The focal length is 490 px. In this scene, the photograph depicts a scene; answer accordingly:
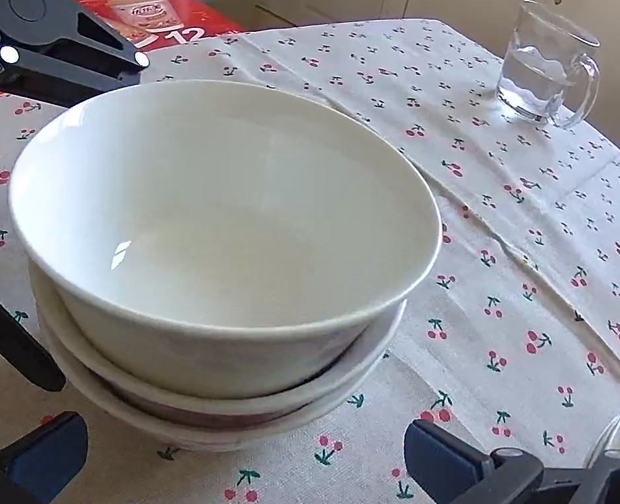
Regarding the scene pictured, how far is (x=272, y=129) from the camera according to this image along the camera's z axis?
0.165 metres

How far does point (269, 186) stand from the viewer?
16.7 centimetres

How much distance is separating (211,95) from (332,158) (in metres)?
0.046

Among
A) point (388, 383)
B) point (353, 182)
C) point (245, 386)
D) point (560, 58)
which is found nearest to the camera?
point (245, 386)

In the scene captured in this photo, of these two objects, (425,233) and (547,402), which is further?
(547,402)

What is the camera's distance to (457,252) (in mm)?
261

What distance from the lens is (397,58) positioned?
427 mm

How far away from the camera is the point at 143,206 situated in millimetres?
154

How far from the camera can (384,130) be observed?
1.083ft

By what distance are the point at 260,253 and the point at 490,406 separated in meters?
0.123

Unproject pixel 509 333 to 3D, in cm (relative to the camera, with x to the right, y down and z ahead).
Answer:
(10.0, 3.8, 23.0)

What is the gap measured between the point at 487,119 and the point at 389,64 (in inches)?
3.83

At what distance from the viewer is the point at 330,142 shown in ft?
0.526

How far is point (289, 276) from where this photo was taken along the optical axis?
15.7 cm

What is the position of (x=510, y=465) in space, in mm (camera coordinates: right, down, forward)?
(41, 41, 86)

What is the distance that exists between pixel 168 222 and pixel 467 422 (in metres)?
0.143

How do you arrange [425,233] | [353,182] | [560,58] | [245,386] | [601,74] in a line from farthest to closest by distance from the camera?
1. [601,74]
2. [560,58]
3. [353,182]
4. [425,233]
5. [245,386]

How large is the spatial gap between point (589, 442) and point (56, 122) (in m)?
0.253

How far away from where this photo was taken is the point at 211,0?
144.7cm

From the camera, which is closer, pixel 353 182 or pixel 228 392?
pixel 228 392

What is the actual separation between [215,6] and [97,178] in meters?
1.579

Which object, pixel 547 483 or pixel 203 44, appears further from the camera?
pixel 203 44

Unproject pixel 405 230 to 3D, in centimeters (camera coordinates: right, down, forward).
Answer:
(2.7, -0.6, 13.6)
